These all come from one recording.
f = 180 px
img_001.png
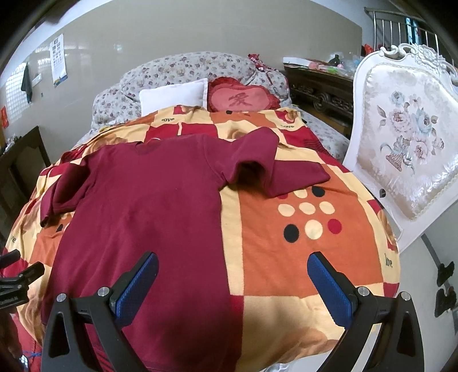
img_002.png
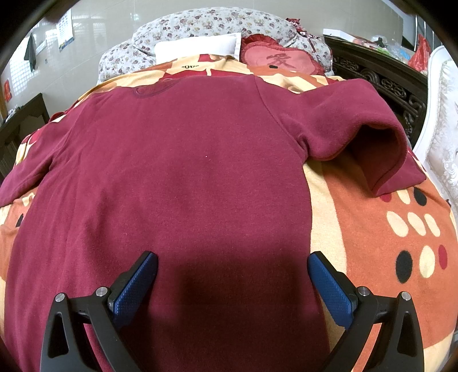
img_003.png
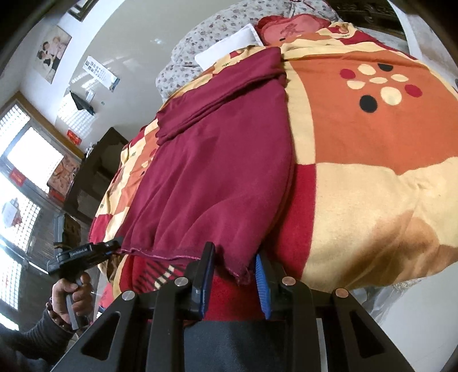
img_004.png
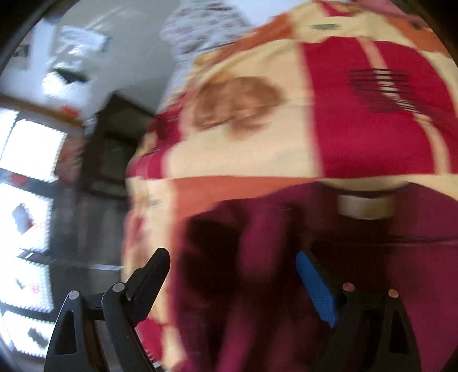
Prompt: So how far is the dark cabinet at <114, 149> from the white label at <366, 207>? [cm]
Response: 240.8

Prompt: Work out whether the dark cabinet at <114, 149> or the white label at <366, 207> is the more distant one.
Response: dark cabinet

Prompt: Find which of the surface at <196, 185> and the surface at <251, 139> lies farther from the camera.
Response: surface at <196, 185>

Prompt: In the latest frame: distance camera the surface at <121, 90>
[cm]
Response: 112.2

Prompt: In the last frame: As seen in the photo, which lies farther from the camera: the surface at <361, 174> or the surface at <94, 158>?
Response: surface at <94, 158>

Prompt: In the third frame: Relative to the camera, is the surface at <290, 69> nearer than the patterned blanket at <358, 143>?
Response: no

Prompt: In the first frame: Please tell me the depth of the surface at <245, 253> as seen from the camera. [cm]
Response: 26.0

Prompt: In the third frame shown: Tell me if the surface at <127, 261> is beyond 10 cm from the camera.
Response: yes

